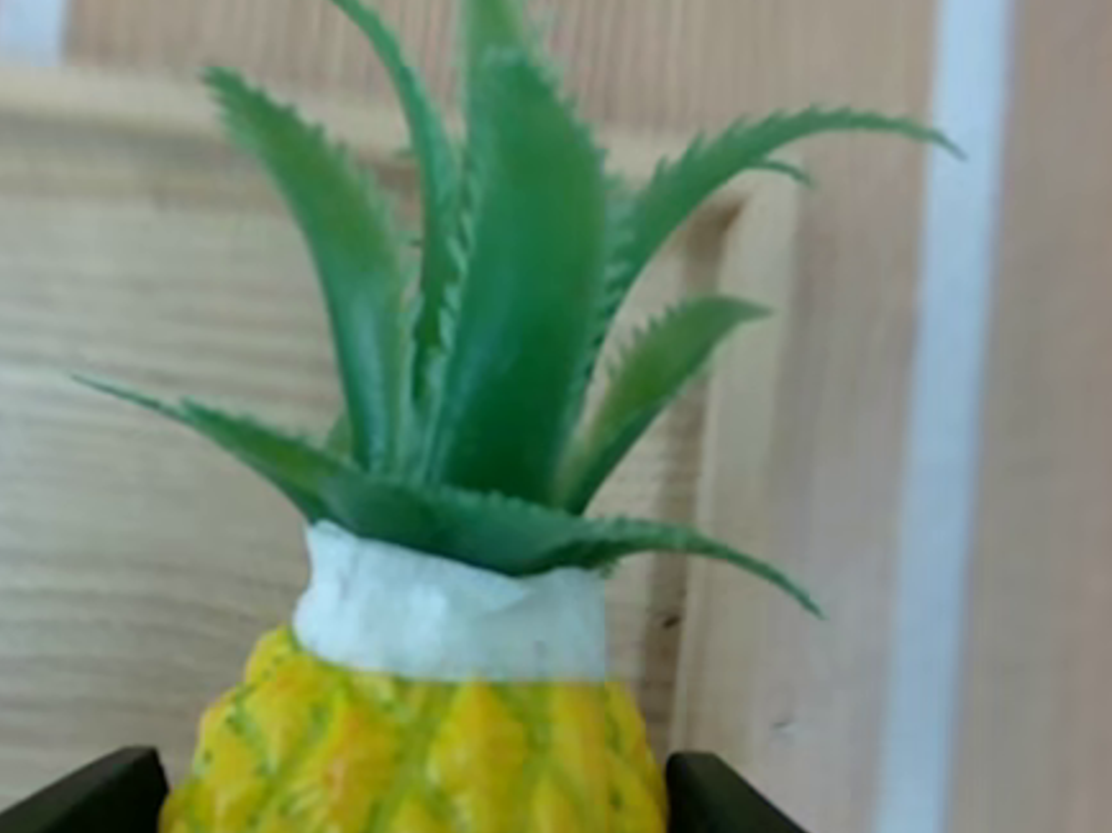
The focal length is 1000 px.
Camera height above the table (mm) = 170
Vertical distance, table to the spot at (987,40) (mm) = 0
